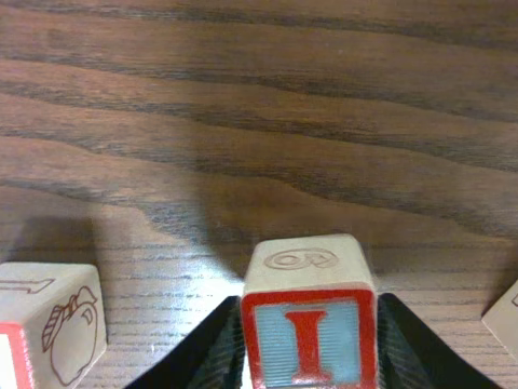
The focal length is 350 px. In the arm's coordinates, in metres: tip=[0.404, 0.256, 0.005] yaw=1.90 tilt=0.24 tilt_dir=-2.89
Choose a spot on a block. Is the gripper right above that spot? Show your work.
Block: pixel (310, 295)
Where the gripper would land: (304, 321)
Error right in the image ≈ 0.000 m
Error up in the image ≈ 0.016 m
Image right, in the arm's axes = (cos(yaw), sin(yaw)) = (cos(1.90), sin(1.90)) = (-0.323, 0.946)
Image up, in the arm's axes = (-sin(yaw), cos(yaw)) = (-0.946, -0.323)
Move = error right × image right + error up × image up = 0.000 × (-0.323, 0.946) + 0.016 × (-0.946, -0.323) = (-0.015, -0.005) m
Target = tip + move = (0.404, 0.256) + (-0.015, -0.005) = (0.389, 0.251) m
Distance to move = √((-0.015)² + (-0.005)²) = 0.016 m
Lined up (within 0.02 m)? 0.016 < 0.02, so yes
